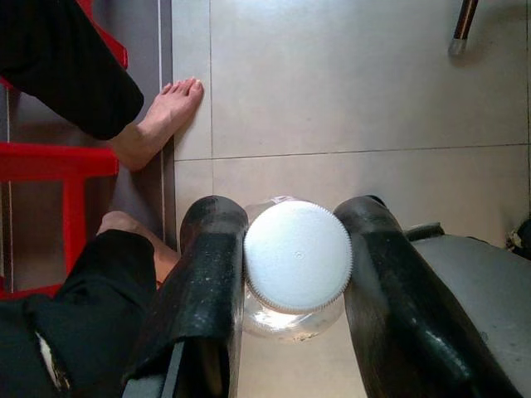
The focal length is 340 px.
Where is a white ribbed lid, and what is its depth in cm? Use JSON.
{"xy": [297, 250], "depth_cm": 7.9}
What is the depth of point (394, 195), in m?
0.626
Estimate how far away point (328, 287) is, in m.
0.078
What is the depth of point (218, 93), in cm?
69.2
